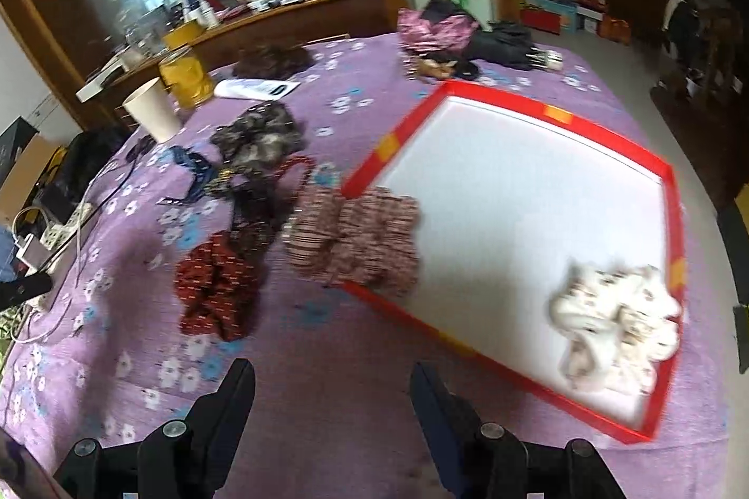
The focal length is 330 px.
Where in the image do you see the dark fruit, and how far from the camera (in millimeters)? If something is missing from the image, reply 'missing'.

missing

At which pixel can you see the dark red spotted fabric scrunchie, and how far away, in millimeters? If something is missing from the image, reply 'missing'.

<216, 282>, 242 mm

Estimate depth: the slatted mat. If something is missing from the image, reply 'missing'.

missing

